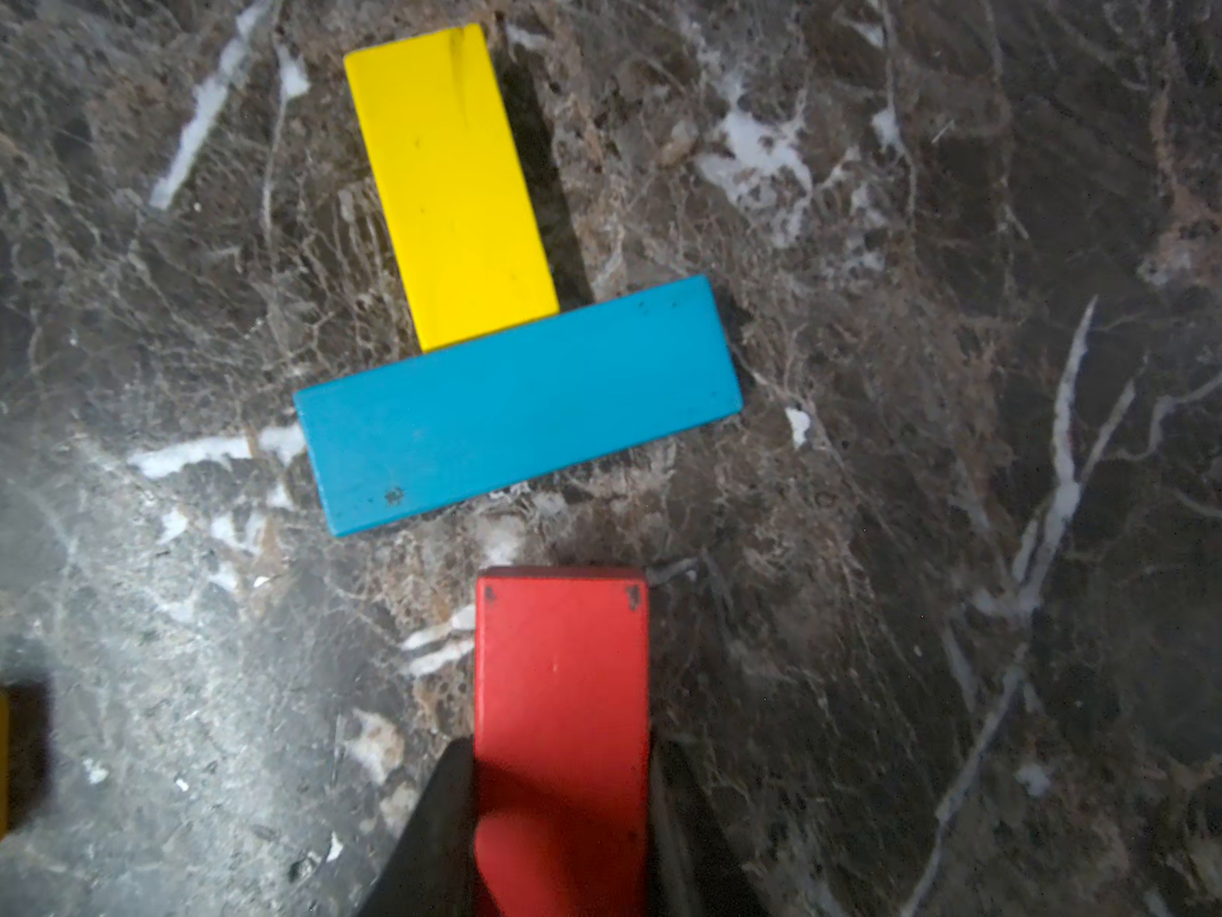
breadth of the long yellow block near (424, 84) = 0.03 m
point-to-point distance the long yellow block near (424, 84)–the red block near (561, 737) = 0.12 m
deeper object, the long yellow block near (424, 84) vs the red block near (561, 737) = the long yellow block
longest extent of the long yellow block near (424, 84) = 0.06 m
